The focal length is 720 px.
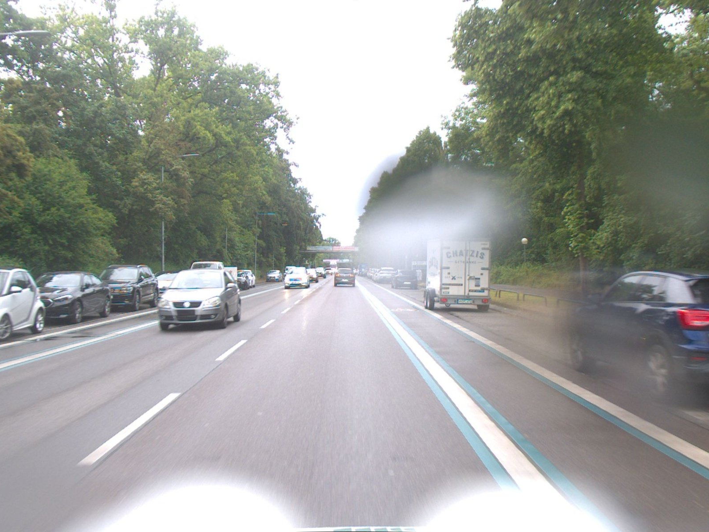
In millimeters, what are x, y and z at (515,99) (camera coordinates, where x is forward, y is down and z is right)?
(21496, -4778, 4822)

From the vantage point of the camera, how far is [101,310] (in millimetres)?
23013

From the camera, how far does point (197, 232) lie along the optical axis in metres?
53.1

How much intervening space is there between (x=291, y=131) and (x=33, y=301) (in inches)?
1479

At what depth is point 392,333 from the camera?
54.0 feet

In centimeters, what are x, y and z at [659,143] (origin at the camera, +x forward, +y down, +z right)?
(3178, -517, 1354)

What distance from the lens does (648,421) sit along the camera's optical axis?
7.20 metres

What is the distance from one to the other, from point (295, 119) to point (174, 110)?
9133 millimetres

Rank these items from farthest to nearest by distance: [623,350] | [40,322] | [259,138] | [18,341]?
[259,138] > [40,322] > [18,341] > [623,350]

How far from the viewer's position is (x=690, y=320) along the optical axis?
26.0ft

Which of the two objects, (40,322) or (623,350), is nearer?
(623,350)

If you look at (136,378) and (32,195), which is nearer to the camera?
(136,378)

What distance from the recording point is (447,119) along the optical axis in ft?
147

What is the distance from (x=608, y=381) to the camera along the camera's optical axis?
9.89 m

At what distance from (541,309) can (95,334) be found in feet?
43.6

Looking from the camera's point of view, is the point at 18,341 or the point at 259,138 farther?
the point at 259,138

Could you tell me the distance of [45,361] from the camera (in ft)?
38.8

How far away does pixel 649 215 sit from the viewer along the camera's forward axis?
3054 centimetres

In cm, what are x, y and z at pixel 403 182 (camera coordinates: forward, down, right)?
(5618, -622, 390)

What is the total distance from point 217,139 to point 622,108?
37391mm

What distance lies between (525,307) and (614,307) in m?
14.6

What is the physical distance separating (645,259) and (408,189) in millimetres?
28457

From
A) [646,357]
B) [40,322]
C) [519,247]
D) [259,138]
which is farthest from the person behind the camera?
[519,247]
